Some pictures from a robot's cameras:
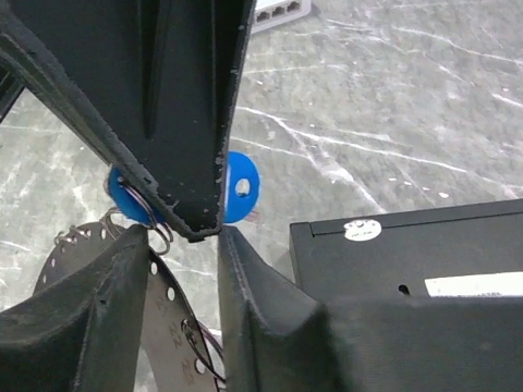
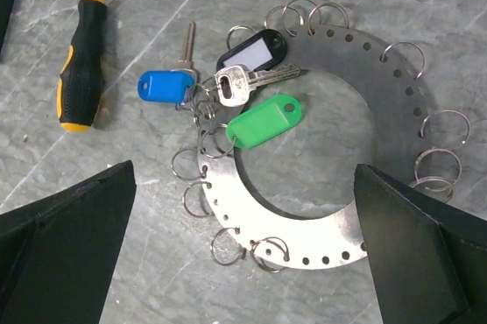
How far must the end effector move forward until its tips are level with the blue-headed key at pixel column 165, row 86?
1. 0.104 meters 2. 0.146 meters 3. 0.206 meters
1

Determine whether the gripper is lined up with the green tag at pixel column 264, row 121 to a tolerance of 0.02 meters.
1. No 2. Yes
1

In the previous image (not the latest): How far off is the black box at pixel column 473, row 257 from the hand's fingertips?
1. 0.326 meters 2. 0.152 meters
2

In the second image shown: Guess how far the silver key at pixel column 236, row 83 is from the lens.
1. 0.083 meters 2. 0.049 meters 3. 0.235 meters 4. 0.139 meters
3

